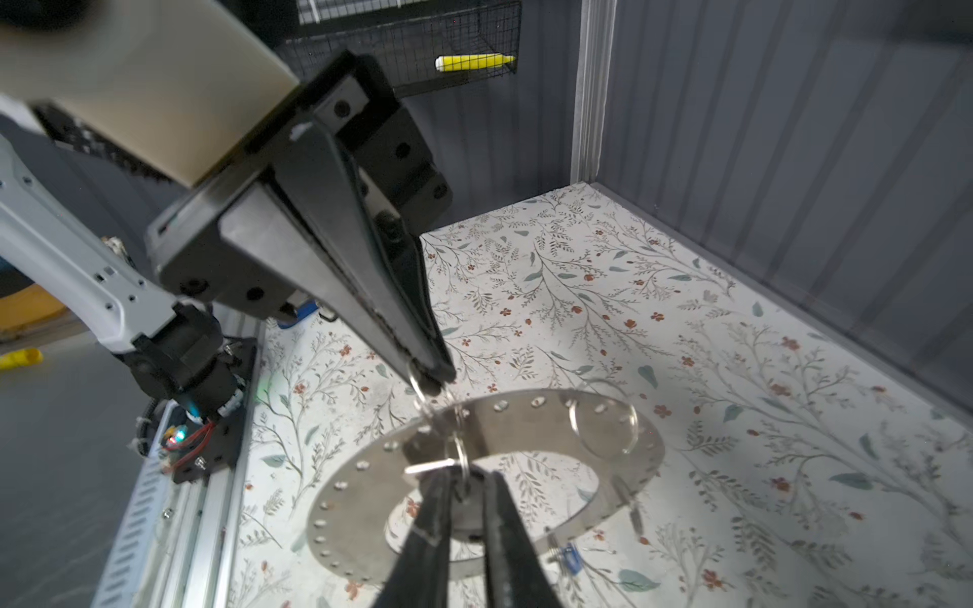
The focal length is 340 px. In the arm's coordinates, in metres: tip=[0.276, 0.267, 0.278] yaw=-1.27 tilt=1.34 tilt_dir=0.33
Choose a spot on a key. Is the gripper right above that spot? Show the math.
Key: pixel (426, 467)
Spot straight below the gripper: (464, 490)
Offset right in the image: about -0.012 m
Offset up in the image: about 0.007 m
Image right, in the arm's axes = (cos(yaw), sin(yaw)) = (cos(-1.27), sin(-1.27)) = (0.296, -0.955)
Image up, in the arm's axes = (-sin(yaw), cos(yaw)) = (0.955, 0.296)
Move = offset right * image right + offset up * image up = -0.012 * (0.296, -0.955) + 0.007 * (0.955, 0.296) = (0.003, 0.014) m
Target = tip + move = (0.276, 0.267) + (0.003, 0.014) = (0.279, 0.281) m
Length of the move = sqrt(0.003^2 + 0.014^2) = 0.014 m
Lined up (within 0.02 m)? 0.014 < 0.02, so yes
